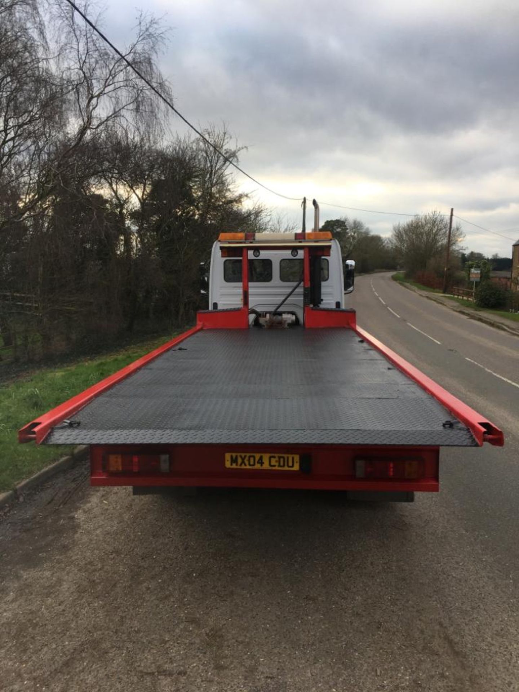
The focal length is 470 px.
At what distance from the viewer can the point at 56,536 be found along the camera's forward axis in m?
3.57

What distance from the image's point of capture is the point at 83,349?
15117 mm

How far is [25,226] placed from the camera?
464 inches

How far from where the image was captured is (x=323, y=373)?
411cm

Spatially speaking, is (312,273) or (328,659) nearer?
(328,659)

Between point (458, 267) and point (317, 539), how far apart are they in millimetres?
56809

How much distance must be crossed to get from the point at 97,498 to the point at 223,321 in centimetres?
361

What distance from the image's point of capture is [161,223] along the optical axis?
1986cm

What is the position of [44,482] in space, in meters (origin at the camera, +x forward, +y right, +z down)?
(4.46, -2.04, 1.30)

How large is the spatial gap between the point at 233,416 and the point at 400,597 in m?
1.50

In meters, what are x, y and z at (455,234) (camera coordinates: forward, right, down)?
(59.00, 24.57, -13.99)

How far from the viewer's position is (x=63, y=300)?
13.7 metres

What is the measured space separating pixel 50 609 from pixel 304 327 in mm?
5297

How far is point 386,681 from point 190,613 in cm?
112

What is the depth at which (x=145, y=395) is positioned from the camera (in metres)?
3.47

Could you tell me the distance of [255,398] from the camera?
335 cm

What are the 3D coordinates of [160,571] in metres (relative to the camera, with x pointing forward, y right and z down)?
(3.14, -0.66, 1.50)

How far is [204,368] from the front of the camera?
4.37 m

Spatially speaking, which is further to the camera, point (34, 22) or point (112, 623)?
point (34, 22)

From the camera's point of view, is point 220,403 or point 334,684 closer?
point 334,684

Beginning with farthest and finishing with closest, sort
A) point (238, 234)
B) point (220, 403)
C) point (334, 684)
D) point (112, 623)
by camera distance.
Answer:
point (238, 234)
point (220, 403)
point (112, 623)
point (334, 684)

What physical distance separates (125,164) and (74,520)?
433 inches

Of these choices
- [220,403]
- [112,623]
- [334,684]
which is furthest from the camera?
[220,403]
